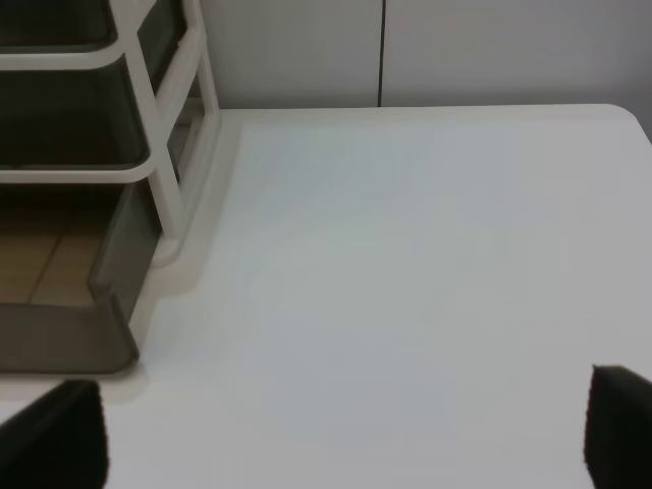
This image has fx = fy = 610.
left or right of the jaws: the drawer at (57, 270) The drawer at (57, 270)? left.
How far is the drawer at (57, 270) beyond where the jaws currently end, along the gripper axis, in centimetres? Around 35.8 centimetres to go.
